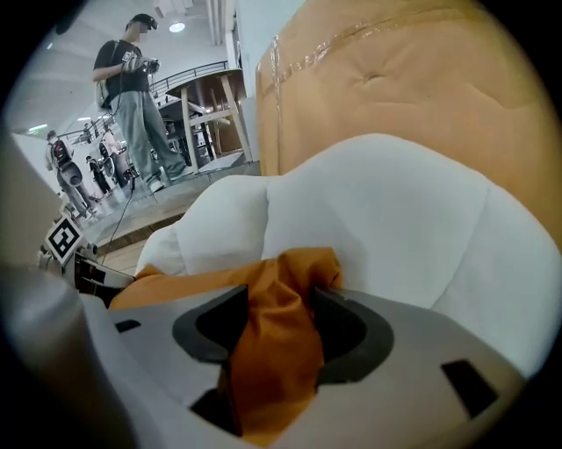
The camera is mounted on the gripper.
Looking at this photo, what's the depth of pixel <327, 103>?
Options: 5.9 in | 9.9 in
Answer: 9.9 in
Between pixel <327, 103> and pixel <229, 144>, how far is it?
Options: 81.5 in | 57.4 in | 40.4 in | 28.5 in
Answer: 81.5 in
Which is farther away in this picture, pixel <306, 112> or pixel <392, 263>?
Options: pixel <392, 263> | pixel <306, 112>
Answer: pixel <306, 112>
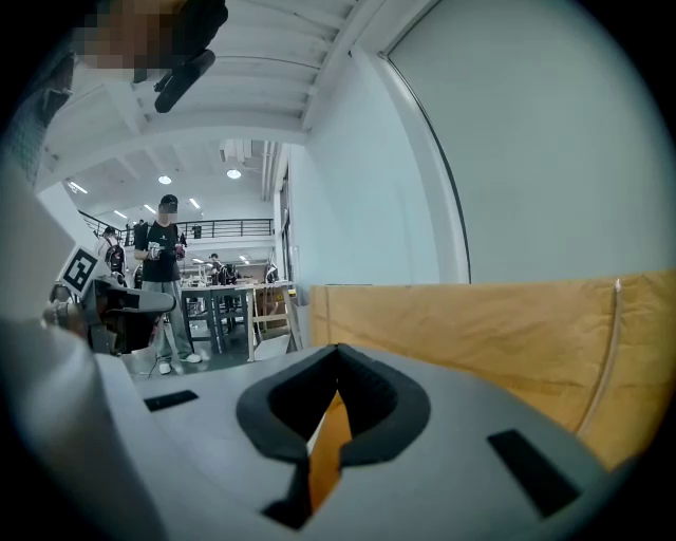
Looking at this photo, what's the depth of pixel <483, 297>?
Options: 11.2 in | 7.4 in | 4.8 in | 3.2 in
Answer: 11.2 in
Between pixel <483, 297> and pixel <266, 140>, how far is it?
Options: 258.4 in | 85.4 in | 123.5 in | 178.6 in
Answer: 85.4 in
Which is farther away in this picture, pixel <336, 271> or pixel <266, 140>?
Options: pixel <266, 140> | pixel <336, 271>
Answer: pixel <266, 140>
